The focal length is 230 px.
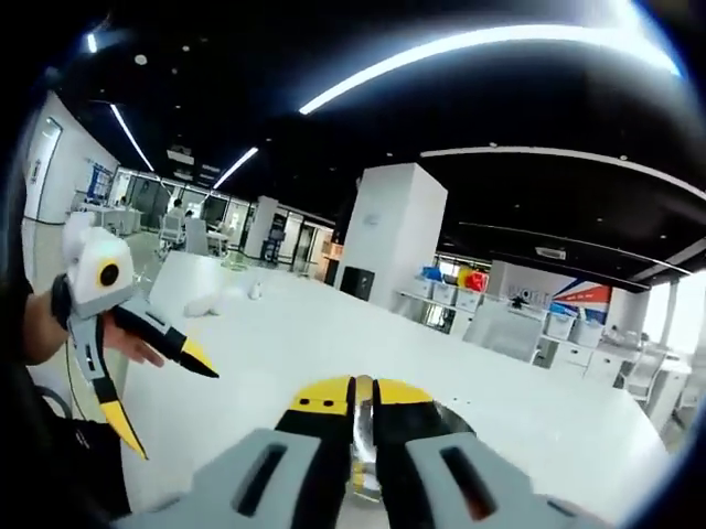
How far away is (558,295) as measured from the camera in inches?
227.12

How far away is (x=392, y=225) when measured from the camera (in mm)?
3145

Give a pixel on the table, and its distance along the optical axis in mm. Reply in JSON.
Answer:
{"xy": [332, 342], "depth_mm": 653}

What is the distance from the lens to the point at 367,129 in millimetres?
2792

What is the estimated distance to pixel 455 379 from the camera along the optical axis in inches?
21.86

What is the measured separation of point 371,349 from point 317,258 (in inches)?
193.02

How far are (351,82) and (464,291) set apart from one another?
2.432 meters

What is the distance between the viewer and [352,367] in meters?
0.523

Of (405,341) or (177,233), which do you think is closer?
(405,341)

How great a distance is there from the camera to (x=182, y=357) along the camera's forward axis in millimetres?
170

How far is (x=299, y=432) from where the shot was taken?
5.7cm

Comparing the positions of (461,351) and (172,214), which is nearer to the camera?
(461,351)

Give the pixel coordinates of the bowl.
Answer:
(447, 417)

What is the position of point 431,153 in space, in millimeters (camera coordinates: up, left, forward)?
(1590, -970, 2910)

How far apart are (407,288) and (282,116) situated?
304.2cm

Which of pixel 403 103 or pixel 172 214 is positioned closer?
pixel 403 103

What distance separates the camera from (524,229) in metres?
4.245

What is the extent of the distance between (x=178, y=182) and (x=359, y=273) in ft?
21.388

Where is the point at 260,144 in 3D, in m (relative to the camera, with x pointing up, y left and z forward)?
(2.324, 1.951, 3.702)
